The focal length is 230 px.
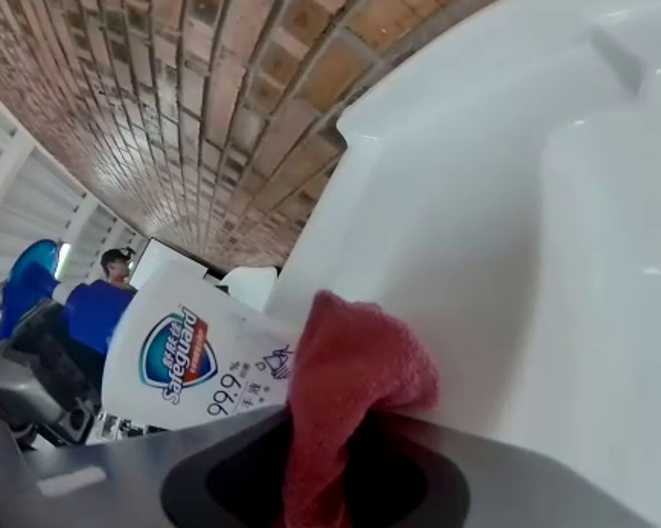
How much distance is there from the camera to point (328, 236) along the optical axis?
23.0cm

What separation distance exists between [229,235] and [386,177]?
1.116 metres

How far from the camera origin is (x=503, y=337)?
0.085 meters

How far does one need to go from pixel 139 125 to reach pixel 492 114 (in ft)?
2.482

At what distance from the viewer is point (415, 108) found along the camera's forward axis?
0.197 meters

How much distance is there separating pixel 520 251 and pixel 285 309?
0.180m

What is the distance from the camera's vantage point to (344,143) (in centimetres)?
34.9

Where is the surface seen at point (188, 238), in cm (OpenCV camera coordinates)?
(-124.6, -25.6, 183.4)

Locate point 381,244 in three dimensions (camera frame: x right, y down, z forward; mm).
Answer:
(39, -15, 174)

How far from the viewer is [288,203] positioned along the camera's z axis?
60.5 cm

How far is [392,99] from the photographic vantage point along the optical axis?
222mm

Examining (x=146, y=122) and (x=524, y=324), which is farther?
(x=146, y=122)

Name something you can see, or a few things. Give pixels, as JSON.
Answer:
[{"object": "red cloth", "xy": [341, 399]}]

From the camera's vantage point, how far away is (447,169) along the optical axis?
148 mm

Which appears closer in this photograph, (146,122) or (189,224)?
(146,122)

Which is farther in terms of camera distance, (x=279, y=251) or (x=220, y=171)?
(x=279, y=251)

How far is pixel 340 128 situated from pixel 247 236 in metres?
0.870

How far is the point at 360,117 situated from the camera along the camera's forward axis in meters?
0.265
